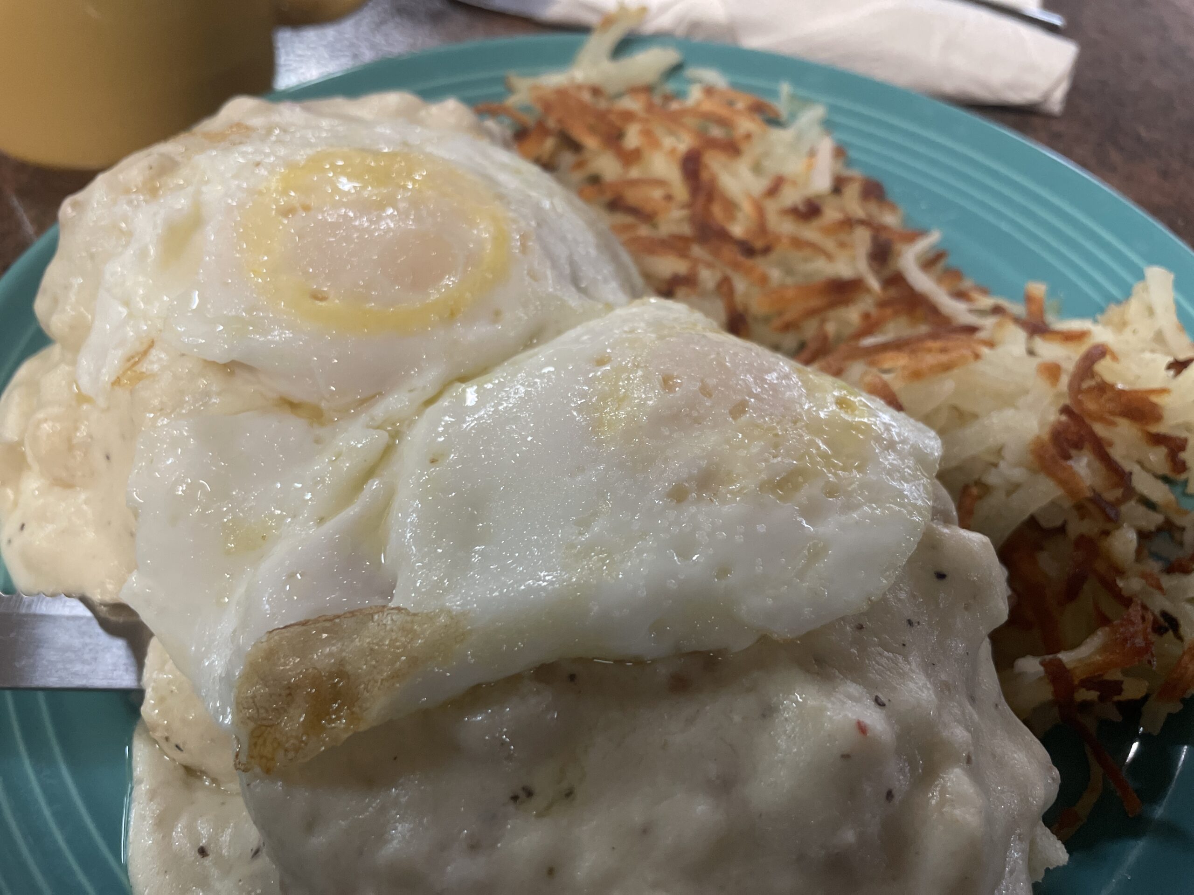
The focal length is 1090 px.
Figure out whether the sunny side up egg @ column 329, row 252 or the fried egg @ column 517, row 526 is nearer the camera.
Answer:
The fried egg
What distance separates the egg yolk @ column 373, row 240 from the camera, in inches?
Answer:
7.1 in
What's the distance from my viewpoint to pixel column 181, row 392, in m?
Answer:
0.174 m
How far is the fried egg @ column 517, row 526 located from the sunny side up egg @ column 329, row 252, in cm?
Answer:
5.9 cm
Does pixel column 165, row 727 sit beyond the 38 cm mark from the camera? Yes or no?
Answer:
No
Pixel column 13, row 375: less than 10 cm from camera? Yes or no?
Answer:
No
